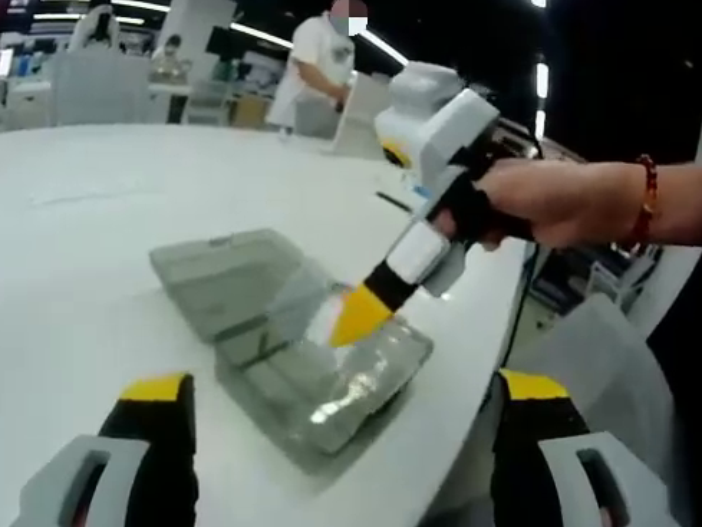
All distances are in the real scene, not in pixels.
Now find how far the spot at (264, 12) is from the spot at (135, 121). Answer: It's about 4173 mm.
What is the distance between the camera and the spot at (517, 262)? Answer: About 809 mm from the camera.
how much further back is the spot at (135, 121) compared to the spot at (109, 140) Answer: 338 mm.
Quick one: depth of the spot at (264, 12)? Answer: About 3410 mm.
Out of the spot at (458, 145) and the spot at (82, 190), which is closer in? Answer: Should be the spot at (458, 145).
